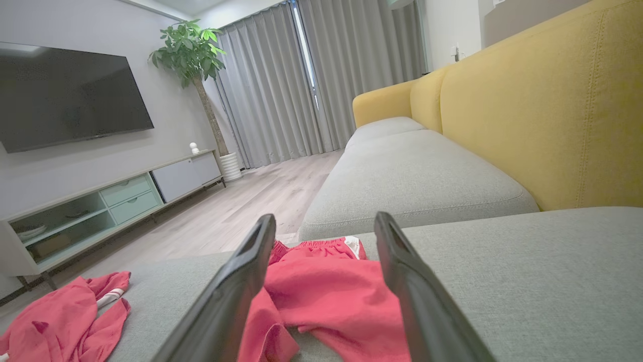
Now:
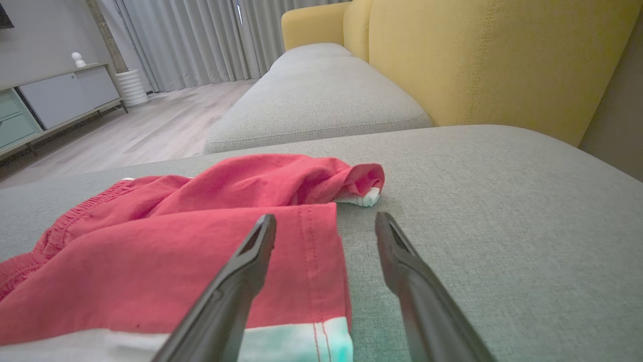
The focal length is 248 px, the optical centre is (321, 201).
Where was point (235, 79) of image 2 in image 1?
[311, 154]
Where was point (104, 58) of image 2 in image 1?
[212, 145]
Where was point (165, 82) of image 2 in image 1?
[254, 160]
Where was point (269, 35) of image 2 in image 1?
[341, 115]
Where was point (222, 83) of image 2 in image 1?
[301, 157]
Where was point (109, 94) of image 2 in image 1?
[213, 173]
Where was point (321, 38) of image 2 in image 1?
[390, 113]
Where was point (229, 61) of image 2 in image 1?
[307, 139]
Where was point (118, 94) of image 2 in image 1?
[220, 172]
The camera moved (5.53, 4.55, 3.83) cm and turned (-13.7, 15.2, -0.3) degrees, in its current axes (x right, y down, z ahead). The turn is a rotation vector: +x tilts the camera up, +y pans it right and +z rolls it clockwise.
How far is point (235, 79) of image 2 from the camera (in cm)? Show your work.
In image 1: (311, 154)
Lens distortion: small
With the camera's turn undone = (311, 154) rotated by (13.7, -15.2, 0.3) degrees = (239, 84)
Disparity in y = 84 - 79 = 5 px, too small to triangulate
Estimated depth ≈ 332.7 cm
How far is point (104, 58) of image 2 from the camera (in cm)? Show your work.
In image 1: (212, 145)
Lens distortion: too large to triangulate
Estimated depth ≈ 261.8 cm
